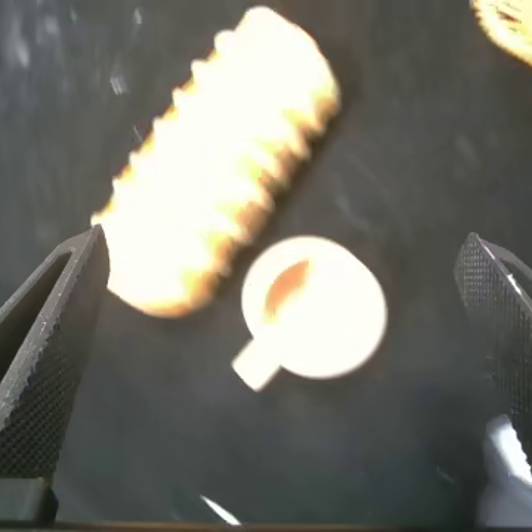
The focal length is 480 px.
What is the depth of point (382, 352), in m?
0.237
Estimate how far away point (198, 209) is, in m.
0.217
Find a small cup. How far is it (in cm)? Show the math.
Pixel: (312, 309)
Endpoints: (293, 238), (317, 378)
Span in pixels = √((317 - 293)² + (378 - 238)²) = 142 px
True span ≈ 6.1 cm
Distance from the camera = focal length × true span / span in pixels = 480 × 6.1 / 142 = 20.6 cm
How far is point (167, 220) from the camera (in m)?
0.221
